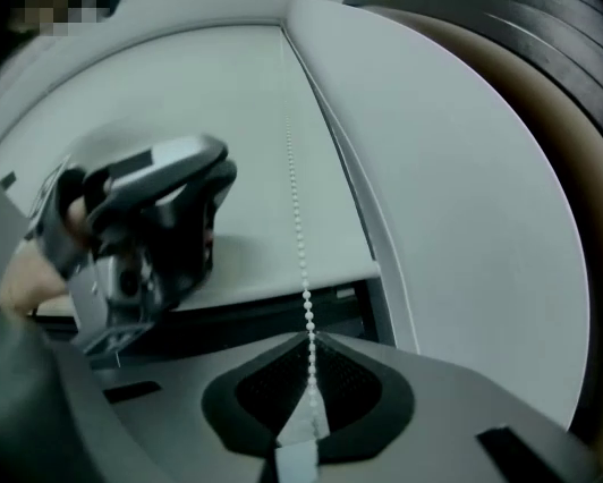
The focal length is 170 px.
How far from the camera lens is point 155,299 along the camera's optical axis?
98 mm

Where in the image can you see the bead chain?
(298, 226)

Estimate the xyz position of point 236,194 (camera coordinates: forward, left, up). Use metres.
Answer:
(0.261, 0.104, 0.075)

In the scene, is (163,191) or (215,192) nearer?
(163,191)

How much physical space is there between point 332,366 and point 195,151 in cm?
14.7

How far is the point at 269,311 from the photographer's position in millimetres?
229

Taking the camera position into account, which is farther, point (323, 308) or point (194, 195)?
point (323, 308)

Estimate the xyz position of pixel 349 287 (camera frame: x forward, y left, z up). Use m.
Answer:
(0.260, -0.077, -0.073)

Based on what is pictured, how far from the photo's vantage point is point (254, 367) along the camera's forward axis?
6.1 cm

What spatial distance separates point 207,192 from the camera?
0.121 meters

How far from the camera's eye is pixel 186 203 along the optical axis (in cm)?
12.0

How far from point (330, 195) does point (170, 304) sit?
257 mm

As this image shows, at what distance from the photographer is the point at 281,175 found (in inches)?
10.91

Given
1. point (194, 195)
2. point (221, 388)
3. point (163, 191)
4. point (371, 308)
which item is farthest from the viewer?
point (371, 308)

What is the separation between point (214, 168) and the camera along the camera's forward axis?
0.115 metres

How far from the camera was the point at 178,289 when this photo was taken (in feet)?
0.346

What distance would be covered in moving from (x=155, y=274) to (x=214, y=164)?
8.7cm
